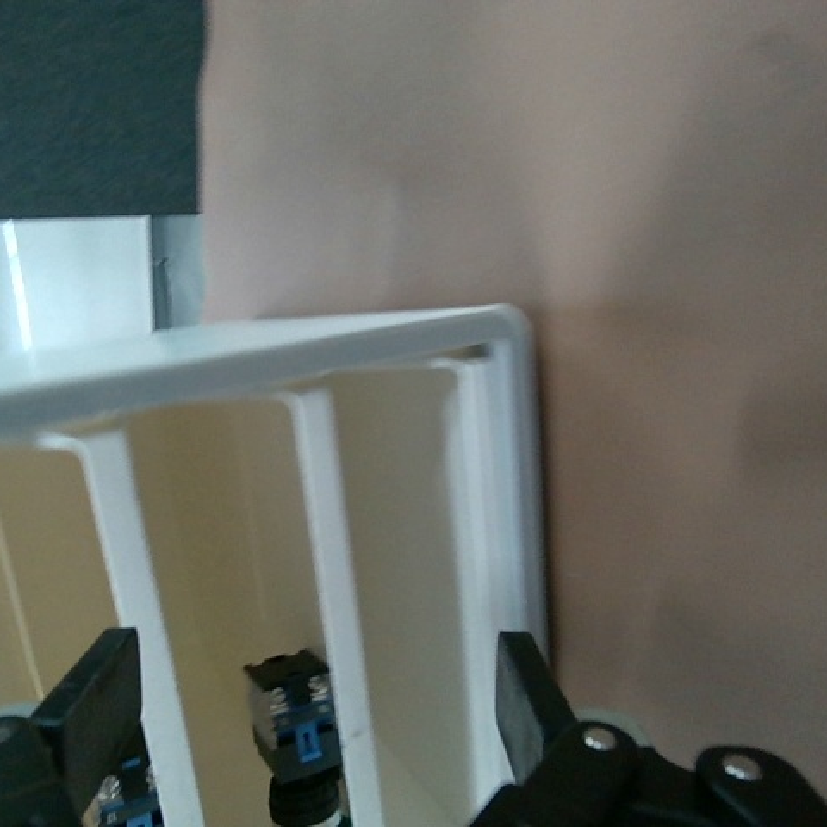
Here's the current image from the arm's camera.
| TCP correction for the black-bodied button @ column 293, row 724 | 1.5 centimeters left, then 6.3 centimeters down. |
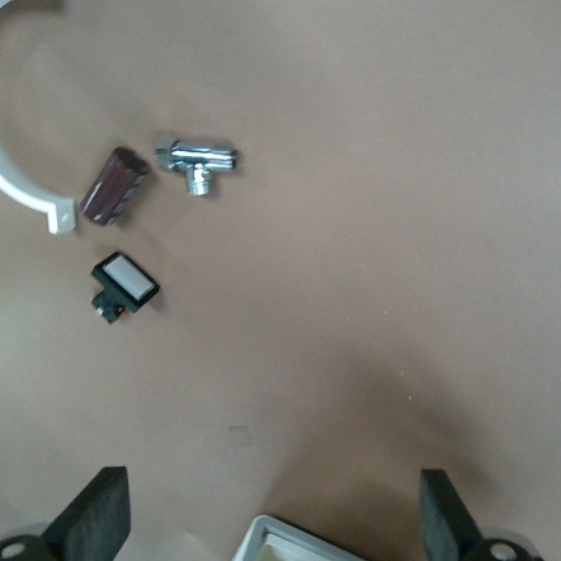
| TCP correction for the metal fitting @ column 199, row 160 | 6.7 centimeters left, then 15.4 centimeters up. |
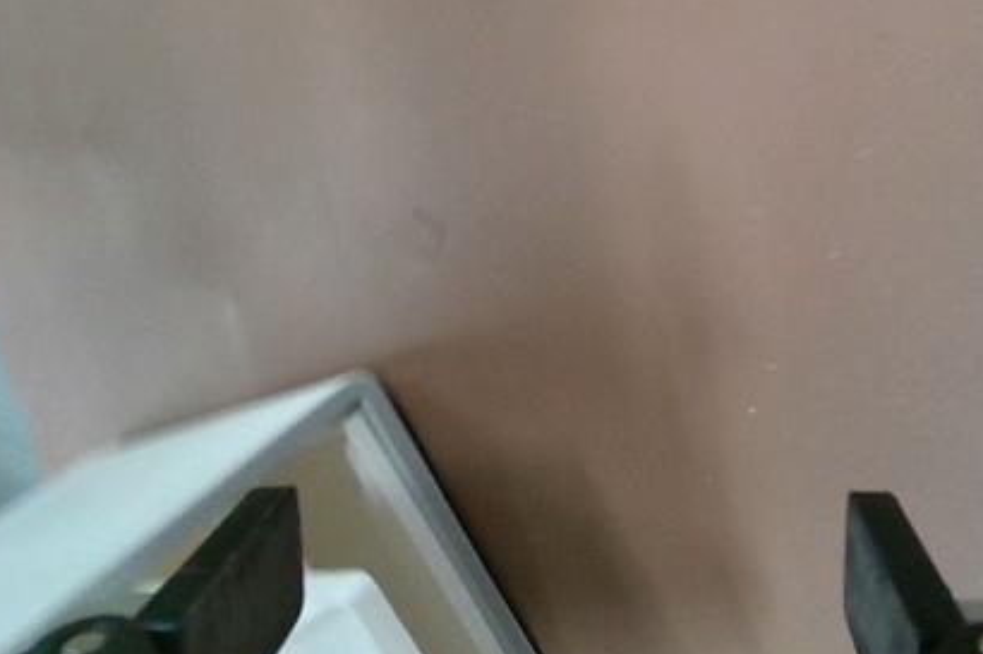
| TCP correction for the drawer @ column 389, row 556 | 12.7 centimeters left, then 17.5 centimeters down. |
